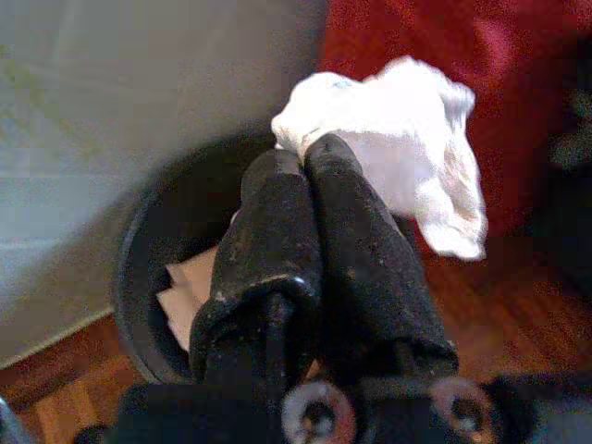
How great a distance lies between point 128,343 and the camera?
0.341 metres

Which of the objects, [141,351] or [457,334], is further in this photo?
[457,334]

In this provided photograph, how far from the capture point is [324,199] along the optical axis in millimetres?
66

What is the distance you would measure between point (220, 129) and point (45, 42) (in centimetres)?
16.5

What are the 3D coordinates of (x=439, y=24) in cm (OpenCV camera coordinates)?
(8.9, -11.7, 22.2)

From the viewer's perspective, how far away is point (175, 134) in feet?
1.135

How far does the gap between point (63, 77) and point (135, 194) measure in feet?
0.498

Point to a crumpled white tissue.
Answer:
(397, 157)

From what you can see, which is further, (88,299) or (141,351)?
(88,299)

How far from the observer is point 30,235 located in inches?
13.87

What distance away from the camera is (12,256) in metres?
0.364

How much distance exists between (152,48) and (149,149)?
102mm

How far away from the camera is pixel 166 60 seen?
0.280 m

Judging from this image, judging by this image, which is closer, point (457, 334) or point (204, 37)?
point (204, 37)

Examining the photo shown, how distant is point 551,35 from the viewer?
0.239 meters

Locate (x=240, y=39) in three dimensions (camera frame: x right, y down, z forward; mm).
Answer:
(-43, -144, 298)

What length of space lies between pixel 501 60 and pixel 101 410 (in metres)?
0.658

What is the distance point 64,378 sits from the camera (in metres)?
0.572
